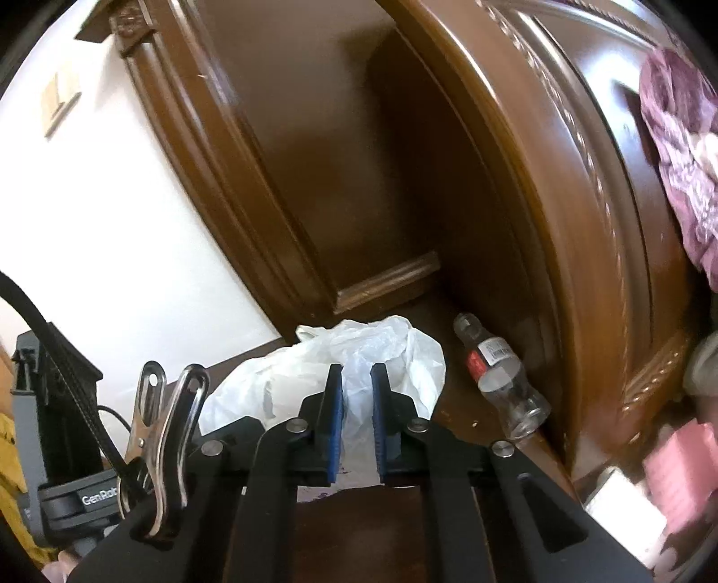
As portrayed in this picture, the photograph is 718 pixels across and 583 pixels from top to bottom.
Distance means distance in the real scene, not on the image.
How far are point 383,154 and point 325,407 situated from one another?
0.657 feet

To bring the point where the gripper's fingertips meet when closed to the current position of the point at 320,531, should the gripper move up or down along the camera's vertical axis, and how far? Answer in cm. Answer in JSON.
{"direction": "down", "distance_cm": 10.5}

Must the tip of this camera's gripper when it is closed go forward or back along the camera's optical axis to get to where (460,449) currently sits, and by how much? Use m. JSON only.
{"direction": "back", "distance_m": 0.066}

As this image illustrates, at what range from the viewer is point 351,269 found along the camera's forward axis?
0.859 ft

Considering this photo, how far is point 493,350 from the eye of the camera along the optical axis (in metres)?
0.153

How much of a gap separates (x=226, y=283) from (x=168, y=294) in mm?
81

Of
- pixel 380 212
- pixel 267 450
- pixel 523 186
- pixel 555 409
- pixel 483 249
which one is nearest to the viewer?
pixel 267 450

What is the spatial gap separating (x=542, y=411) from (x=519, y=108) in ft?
0.464

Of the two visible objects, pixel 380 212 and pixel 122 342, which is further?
pixel 122 342

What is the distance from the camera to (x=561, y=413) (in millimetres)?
104

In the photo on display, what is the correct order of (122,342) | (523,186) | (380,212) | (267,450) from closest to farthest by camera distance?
1. (267,450)
2. (523,186)
3. (380,212)
4. (122,342)

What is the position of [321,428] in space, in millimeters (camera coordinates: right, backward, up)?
(-10, -74, -37)

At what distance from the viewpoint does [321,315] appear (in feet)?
0.878

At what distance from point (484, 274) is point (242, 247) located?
7.47 inches

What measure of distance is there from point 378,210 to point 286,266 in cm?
9.4

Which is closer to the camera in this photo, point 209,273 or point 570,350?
point 570,350

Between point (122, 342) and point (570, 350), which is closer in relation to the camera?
point (570, 350)

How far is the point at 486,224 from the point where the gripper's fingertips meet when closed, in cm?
10.0

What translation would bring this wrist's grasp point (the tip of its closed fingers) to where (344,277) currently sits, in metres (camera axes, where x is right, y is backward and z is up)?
(-0.013, -0.135, 0.057)

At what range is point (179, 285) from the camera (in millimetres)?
266

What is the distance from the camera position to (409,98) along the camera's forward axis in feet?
0.459

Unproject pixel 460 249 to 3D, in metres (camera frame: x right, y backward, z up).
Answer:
(0.074, -0.187, 0.036)

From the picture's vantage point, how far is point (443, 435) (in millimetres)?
70

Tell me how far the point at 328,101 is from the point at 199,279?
218mm

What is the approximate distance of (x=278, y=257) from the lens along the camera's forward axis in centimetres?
23.1

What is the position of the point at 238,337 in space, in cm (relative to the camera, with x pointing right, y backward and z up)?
(-13.8, -30.5, -4.5)

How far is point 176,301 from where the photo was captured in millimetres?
274
